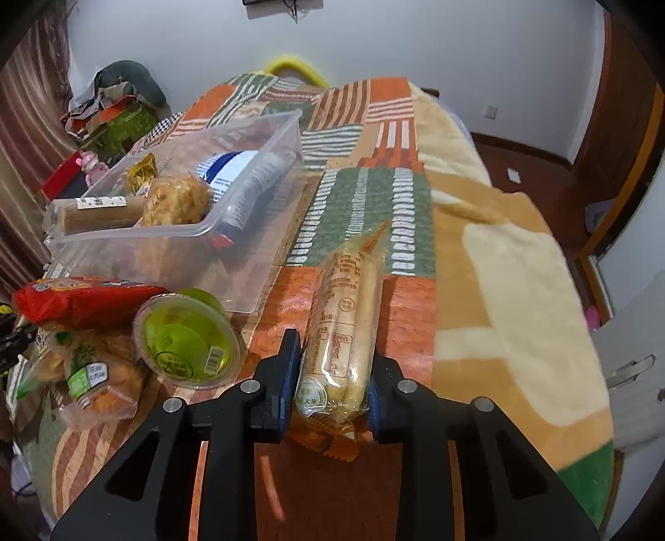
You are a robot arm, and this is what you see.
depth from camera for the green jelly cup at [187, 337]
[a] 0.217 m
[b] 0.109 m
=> b
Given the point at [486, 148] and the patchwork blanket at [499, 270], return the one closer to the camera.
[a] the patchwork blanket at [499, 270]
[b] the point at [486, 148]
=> a
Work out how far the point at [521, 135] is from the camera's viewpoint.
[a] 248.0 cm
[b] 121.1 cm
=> b
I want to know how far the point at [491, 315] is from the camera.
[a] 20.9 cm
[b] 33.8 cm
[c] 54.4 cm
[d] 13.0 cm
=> d
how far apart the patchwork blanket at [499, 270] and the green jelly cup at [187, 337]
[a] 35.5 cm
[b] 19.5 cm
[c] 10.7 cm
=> b
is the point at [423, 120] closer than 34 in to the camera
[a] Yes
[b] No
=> a
